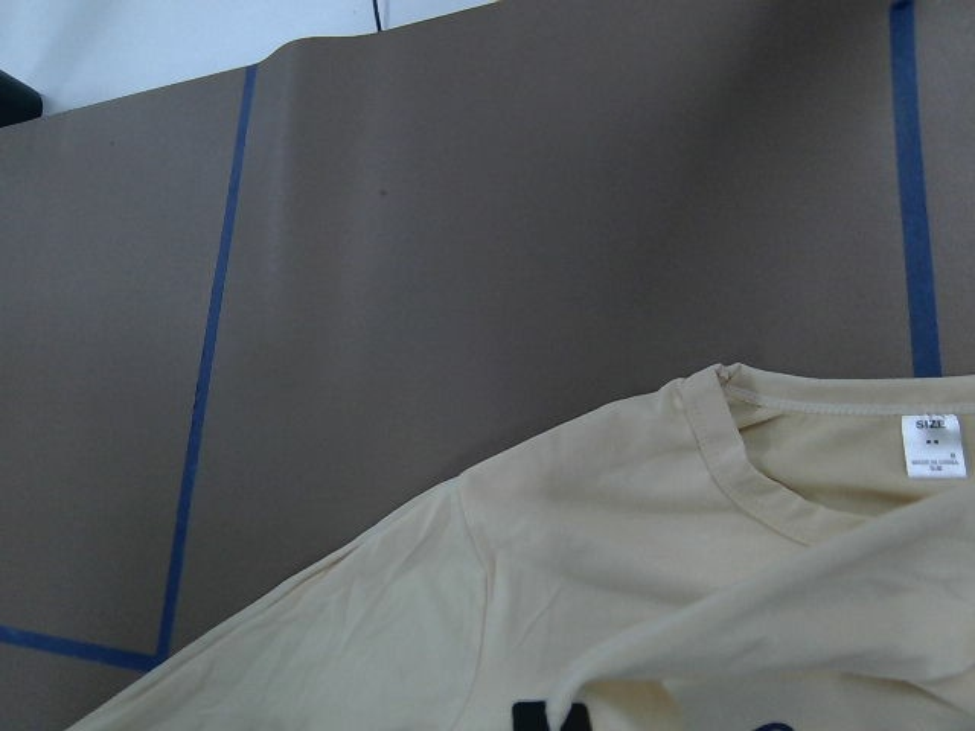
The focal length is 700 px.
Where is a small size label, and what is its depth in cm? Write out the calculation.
Position in the image: (933, 434)
Edges: (934, 414), (934, 477)
Size in pixels = 477 - 414 = 63 px
Actual size: about 2.5 cm
Distance = focal length * actual size / size in pixels = 700 * 2.5 / 63 = 27.8 cm
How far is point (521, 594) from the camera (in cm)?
33.6
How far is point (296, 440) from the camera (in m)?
0.411
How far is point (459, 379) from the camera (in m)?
0.379
